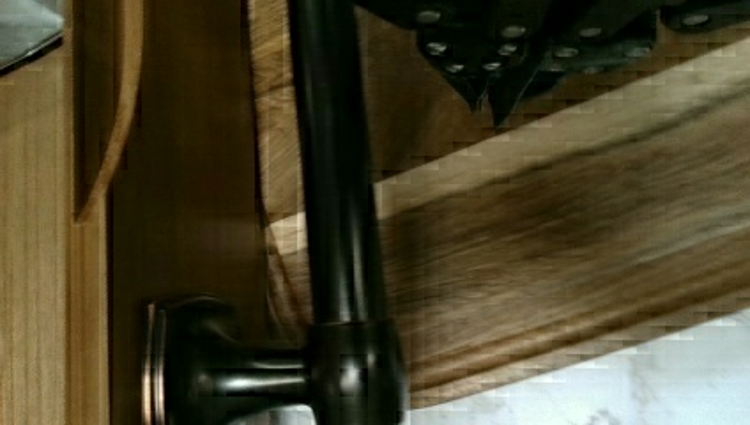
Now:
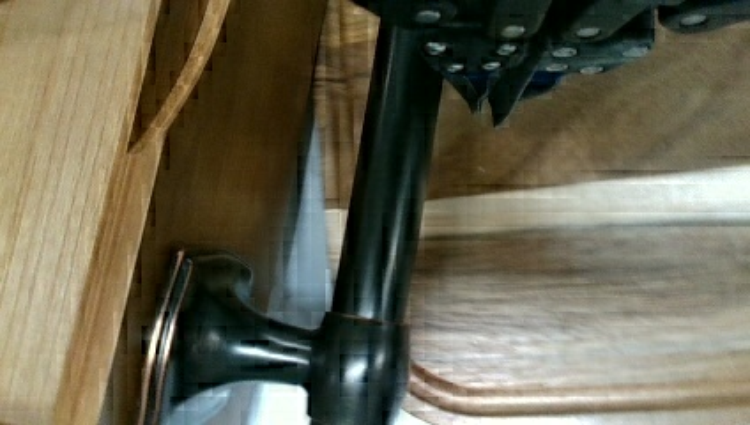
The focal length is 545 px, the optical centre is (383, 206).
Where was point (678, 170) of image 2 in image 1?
[546, 113]
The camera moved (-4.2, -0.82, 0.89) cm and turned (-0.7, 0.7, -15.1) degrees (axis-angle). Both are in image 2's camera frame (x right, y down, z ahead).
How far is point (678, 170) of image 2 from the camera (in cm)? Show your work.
Match in image 1: (546, 113)
Lens distortion: small
Without the rotation = (546, 113) rotated by (0.7, -0.7, 15.1) degrees = (559, 151)
Disparity in x = 559 - 678 = -119 px
Pixels from centre = 559 - 383 = 176 px
Depth = (focal length * move right - pixels from centre * move ahead) / disparity = (545 * (-4.2) - 176 * 0.89) / (-119) = (-2289 - 156.64) / (-119) = -2445.64 / (-119) = 20.6 cm
